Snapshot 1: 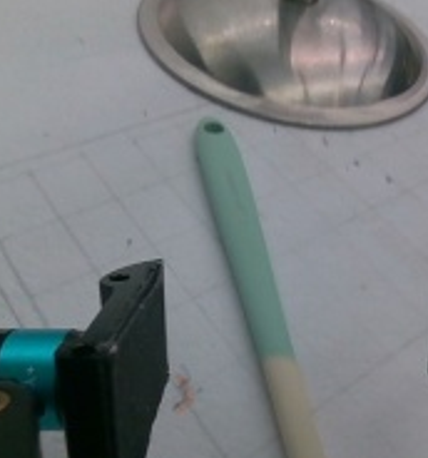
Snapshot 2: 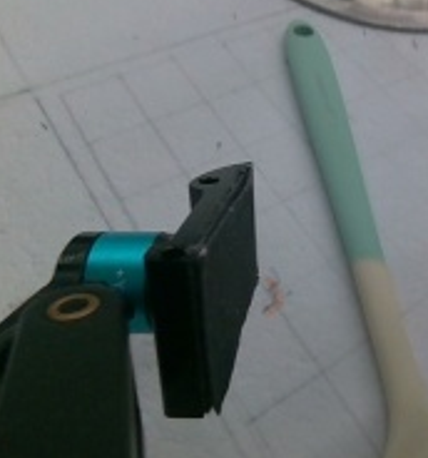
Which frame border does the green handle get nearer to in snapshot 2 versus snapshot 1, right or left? right
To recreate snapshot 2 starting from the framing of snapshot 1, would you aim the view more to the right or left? left
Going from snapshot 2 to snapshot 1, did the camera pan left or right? right
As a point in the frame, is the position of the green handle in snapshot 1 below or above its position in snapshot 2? below
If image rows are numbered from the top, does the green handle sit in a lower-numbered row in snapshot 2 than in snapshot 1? yes
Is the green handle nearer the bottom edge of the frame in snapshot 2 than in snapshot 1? no
